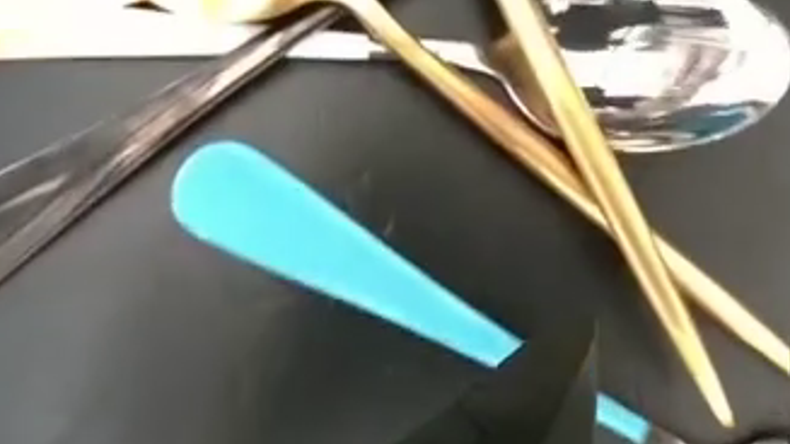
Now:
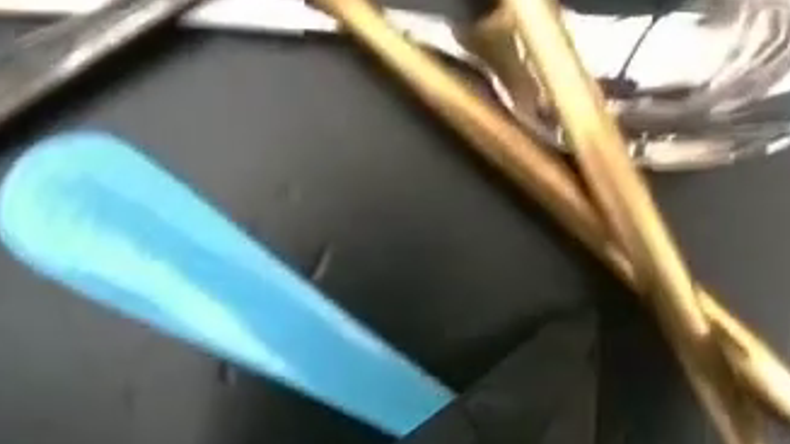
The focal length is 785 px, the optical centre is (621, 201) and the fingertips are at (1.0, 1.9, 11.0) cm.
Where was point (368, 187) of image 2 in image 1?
[417, 169]
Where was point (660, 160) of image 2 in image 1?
[625, 148]
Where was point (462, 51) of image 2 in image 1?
[482, 65]
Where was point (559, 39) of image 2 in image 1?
[552, 58]
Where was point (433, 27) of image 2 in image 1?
[460, 49]
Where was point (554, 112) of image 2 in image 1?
[551, 111]
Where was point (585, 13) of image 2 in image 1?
[571, 37]
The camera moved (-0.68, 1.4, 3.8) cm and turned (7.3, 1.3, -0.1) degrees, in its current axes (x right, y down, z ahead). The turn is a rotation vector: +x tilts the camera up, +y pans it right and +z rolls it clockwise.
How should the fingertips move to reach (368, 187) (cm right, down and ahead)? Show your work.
Same point in image 1: (417, 169)
Lens distortion: small
Corrected for the turn = (417, 169) rotated by (-7.3, -1.3, 0.1) degrees = (397, 269)
Disparity in y = 269 - 187 = 82 px
Pixels from centre = 269 - 201 = 68 px
Depth = (focal length × move down - pixels from centre × move ahead) / disparity = (785 × 1.4 - 68 × 3.8) / 82 = (1099 - 258.4) / 82 = 840.6 / 82 = 10.3 cm
Right of the camera = (x - centre x) × depth / focal length = (368 - 621) × 10.3 / 785 = -3.3 cm
Down from the camera = (y - centre y) × depth / focal length = (187 - 201) × 10.3 / 785 = -0.2 cm
Offset = (right, down, depth) - fingertips = (-3.3, -0.2, 10.3) - (1.0, 1.9, 11.0) = (-4.3, -2.1, -0.7) cm
Between the fingers? no
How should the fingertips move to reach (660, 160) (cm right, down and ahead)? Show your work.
Same point in image 1: (625, 148)
Lens distortion: small
Corrected for the turn = (625, 148) rotated by (-7.3, -1.3, 0.1) degrees = (607, 248)
Disparity in y = 248 - 160 = 88 px
Pixels from centre = 248 - 201 = 47 px
Depth = (focal length × move down - pixels from centre × move ahead) / disparity = (785 × 1.4 - 47 × 3.8) / 88 = (1099 - 178.6) / 88 = 920.4 / 88 = 10.5 cm
Right of the camera = (x - centre x) × depth / focal length = (660 - 621) × 10.5 / 785 = 0.5 cm
Down from the camera = (y - centre y) × depth / focal length = (160 - 201) × 10.5 / 785 = -0.5 cm
Offset = (right, down, depth) - fingertips = (0.5, -0.5, 10.5) - (1.0, 1.9, 11.0) = (-0.5, -2.4, -0.5) cm
Between the fingers? no
